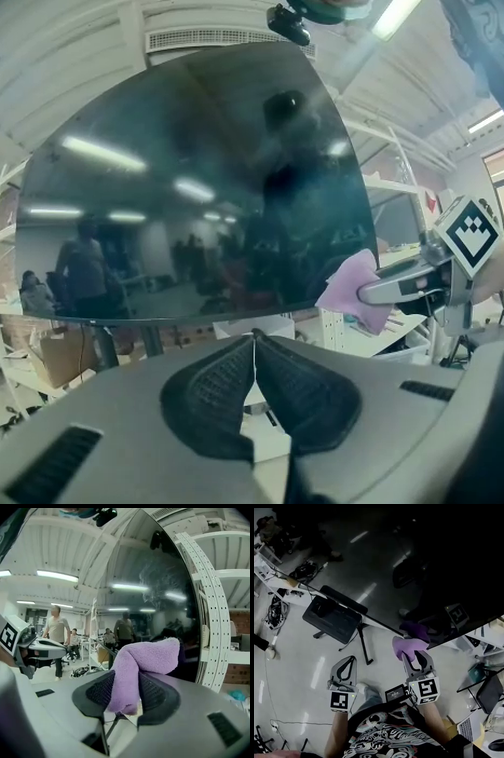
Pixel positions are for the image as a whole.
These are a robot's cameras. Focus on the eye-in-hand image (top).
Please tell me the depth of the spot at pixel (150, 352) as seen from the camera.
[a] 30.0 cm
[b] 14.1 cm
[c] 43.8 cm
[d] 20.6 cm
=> [c]
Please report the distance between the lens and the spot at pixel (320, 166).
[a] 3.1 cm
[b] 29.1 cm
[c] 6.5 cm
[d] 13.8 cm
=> [b]
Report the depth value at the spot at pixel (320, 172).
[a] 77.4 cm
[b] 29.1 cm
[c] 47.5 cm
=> [b]
